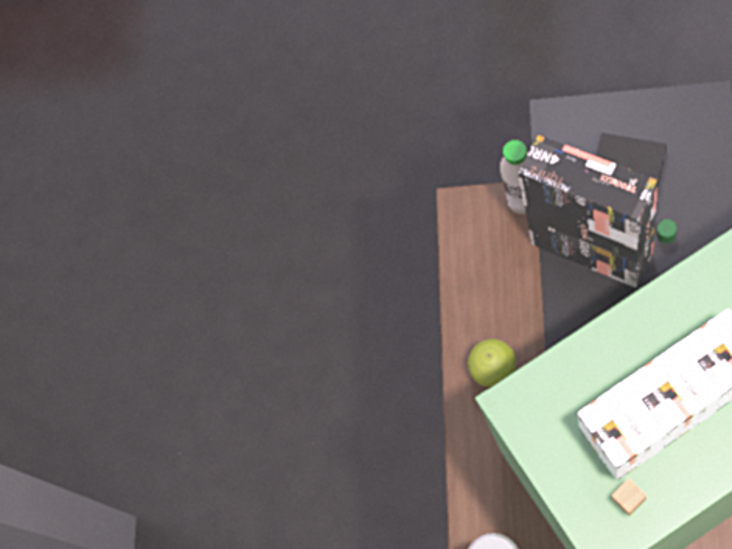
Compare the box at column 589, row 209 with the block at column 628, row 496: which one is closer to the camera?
the block
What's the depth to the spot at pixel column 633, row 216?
about 1.26 meters
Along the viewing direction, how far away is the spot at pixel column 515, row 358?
about 1.43 meters
